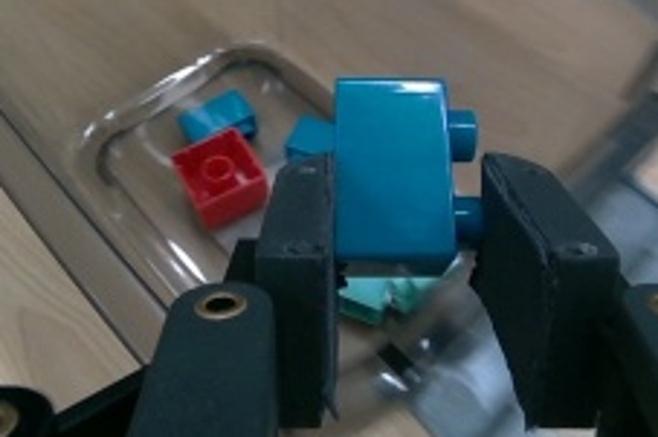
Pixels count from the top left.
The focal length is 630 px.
Prompt: Measuring x from the photo's centre, increasing to the right, is the red block located at [221, 172]'s horizontal error negative or positive?
(A) negative
(B) positive
Response: (A)

Prompt: To shove the red block located at [221, 172] toward the middle of the image, which side of it do you press on, right or left?
(A) right
(B) left
Response: (B)

Prompt: Which edge of the photo, right or left, is the small blue block located at [224, 114] nearer to?
(A) right
(B) left
Response: (B)

